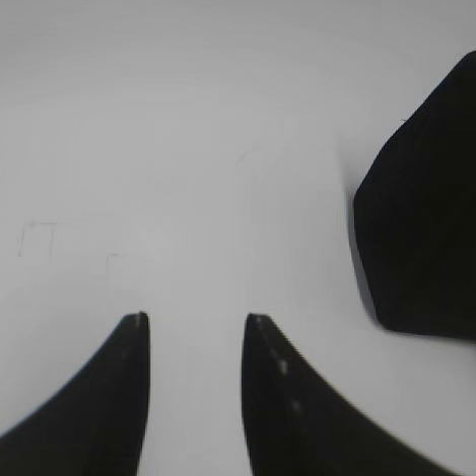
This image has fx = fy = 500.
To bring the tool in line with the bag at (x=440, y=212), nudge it right.
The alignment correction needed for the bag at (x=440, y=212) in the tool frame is 0.18 metres right and 0.05 metres down.
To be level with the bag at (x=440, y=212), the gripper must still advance 0.24 metres.
